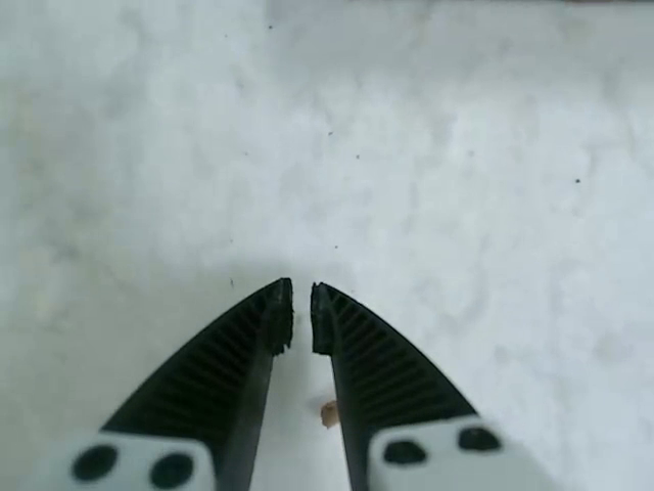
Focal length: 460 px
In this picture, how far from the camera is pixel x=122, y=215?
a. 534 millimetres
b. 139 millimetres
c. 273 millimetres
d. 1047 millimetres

b.

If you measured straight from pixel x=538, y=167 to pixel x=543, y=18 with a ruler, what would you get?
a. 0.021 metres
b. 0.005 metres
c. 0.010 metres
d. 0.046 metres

d.

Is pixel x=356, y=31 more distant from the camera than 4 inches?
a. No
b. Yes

b.

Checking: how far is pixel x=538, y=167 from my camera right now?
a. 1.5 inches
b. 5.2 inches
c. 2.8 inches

b.

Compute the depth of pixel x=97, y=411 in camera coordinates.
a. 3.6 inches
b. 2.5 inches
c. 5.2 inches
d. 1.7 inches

c.

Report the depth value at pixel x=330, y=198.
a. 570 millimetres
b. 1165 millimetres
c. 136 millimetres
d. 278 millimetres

c.

